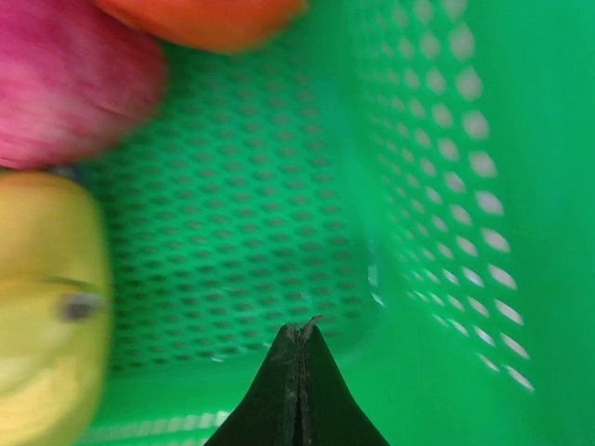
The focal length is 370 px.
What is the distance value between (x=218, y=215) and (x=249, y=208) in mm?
14

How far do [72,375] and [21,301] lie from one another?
0.044 metres

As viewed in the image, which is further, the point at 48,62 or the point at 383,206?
the point at 383,206

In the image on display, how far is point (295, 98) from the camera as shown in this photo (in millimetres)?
143

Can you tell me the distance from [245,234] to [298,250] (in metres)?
0.024

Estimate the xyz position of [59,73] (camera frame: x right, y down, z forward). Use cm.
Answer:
(-6.1, -3.8, 9.4)

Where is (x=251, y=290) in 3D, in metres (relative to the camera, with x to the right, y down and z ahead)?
(-0.019, 0.030, 0.160)

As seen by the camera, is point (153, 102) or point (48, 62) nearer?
point (48, 62)

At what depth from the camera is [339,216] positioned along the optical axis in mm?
149

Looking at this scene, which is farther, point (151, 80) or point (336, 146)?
point (336, 146)

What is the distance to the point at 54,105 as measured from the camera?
9.9cm

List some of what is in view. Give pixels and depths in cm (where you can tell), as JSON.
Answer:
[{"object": "pink fruit", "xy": [65, 84], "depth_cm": 9.6}, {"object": "basket wall", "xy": [465, 186]}]

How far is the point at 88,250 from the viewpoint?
0.131 m

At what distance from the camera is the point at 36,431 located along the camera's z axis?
5.07 inches

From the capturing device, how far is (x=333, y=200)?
0.485ft

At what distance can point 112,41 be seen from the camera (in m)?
0.105

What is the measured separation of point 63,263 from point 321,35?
122mm

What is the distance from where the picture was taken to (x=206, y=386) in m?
0.172
